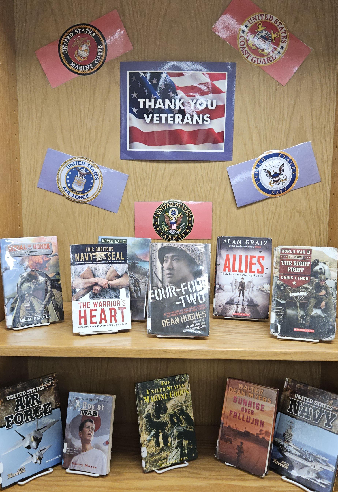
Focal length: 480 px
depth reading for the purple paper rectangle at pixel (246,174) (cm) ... 122
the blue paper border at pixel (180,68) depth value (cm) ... 120
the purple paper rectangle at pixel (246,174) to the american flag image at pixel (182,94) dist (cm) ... 26
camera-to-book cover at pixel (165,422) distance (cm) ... 115
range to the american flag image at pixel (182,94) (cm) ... 121
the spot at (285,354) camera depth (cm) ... 101
